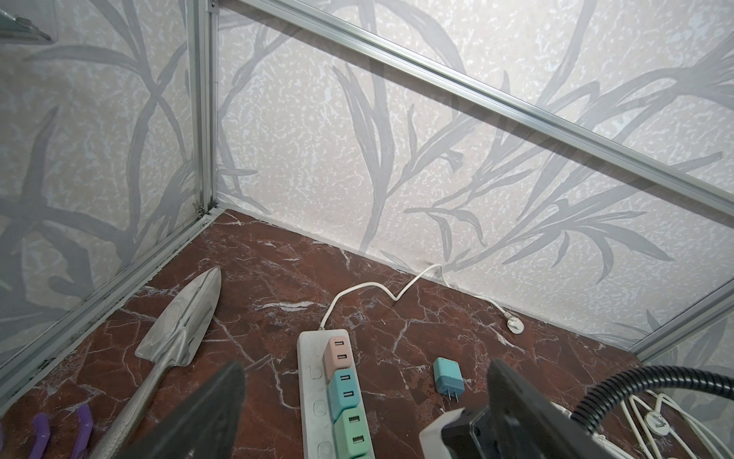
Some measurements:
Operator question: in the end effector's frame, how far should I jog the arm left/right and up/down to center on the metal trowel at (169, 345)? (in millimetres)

255 millimetres to the left / 190 millimetres down.

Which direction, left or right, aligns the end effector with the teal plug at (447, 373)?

Right.

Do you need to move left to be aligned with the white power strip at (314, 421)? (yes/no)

Yes.

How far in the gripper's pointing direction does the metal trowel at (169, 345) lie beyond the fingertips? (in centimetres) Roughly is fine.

17 centimetres.

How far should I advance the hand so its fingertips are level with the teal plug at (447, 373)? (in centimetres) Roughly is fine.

22 centimetres.

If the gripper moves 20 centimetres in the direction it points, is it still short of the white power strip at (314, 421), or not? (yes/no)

No.

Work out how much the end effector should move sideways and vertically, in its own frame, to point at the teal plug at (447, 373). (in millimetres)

137 millimetres to the right / 309 millimetres down.

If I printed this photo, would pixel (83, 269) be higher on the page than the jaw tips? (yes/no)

Yes.

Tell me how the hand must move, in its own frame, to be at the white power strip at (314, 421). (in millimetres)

62 millimetres to the left / 250 millimetres down / 118 millimetres forward.

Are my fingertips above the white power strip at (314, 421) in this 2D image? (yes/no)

Yes.

